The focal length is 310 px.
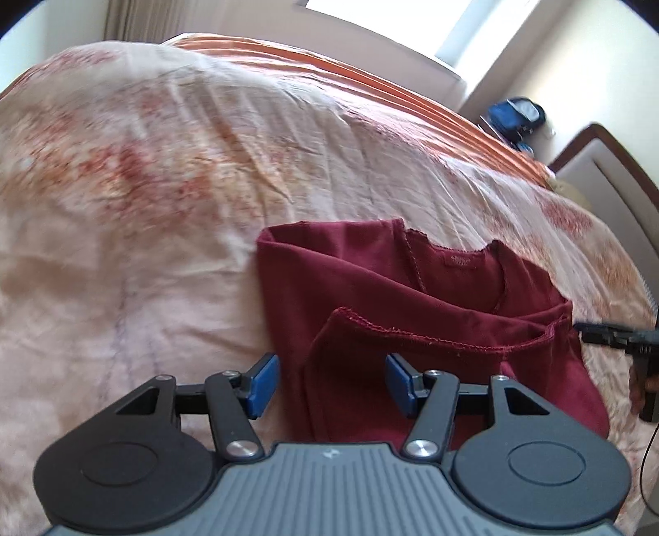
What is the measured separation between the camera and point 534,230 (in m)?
0.524

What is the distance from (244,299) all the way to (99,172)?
0.145 m

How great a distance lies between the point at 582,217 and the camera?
62.4cm

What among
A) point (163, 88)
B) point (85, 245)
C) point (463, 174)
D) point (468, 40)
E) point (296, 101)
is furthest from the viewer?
point (468, 40)

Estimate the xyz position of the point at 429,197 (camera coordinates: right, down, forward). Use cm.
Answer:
(11.3, -10.4, 33.3)

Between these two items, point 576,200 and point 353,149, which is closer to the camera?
point 353,149

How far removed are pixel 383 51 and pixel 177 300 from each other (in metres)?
2.436

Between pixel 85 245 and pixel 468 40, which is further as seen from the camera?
pixel 468 40

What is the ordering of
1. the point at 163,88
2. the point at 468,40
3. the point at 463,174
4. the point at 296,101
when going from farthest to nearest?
1. the point at 468,40
2. the point at 463,174
3. the point at 296,101
4. the point at 163,88

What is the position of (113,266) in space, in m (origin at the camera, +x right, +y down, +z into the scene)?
(-0.132, -0.012, 0.152)

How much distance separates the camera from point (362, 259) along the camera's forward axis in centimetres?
23.4

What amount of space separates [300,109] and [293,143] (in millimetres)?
59

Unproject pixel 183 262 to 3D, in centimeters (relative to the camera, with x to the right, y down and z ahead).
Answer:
(-9.2, -1.6, 17.5)

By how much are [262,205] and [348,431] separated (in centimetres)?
16.9

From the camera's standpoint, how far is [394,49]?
1762 millimetres

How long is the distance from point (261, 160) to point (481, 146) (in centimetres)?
115.4

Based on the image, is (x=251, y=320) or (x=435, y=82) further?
(x=435, y=82)

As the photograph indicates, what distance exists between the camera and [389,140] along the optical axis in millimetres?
345

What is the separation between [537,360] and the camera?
0.241 metres

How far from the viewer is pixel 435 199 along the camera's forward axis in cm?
33.6

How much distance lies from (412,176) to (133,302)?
31.2 centimetres

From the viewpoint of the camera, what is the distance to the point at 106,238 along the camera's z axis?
0.504 ft

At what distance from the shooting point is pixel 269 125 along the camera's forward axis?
264 mm
